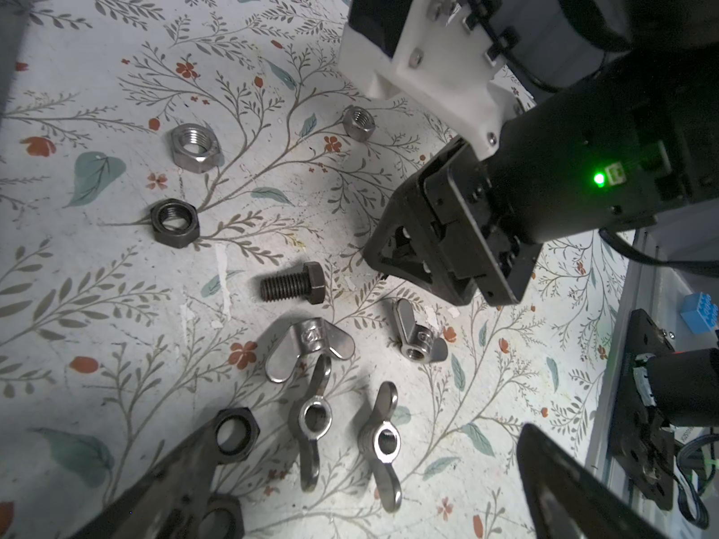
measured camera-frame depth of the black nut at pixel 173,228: 166 millimetres
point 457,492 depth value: 183 millimetres
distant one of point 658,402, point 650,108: point 658,402
